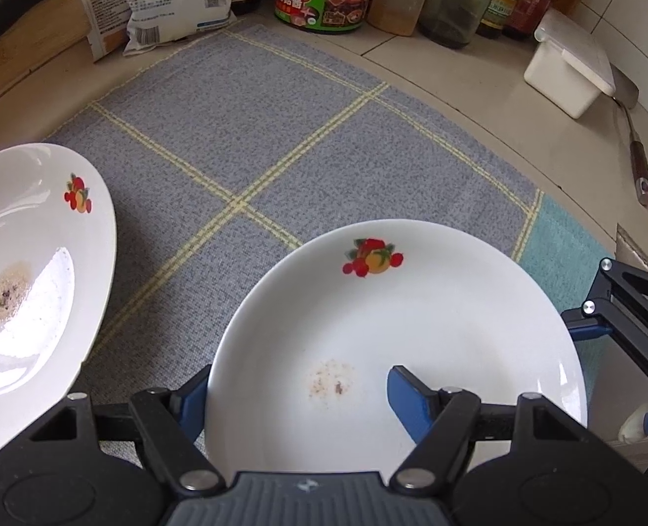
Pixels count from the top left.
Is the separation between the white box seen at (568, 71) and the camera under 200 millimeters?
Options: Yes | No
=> No
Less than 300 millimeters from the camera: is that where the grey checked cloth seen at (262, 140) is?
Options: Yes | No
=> Yes
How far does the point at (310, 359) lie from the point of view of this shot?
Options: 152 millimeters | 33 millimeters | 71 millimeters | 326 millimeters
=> 152 millimeters
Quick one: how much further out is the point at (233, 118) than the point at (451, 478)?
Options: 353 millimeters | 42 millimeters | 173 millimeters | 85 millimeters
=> 173 millimeters
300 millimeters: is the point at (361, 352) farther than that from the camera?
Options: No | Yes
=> No
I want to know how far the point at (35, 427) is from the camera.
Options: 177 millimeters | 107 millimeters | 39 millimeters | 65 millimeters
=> 65 millimeters
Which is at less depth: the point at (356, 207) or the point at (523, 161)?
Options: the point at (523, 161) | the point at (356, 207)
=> the point at (356, 207)
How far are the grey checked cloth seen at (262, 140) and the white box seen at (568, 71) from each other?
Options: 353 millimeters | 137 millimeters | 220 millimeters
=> 353 millimeters
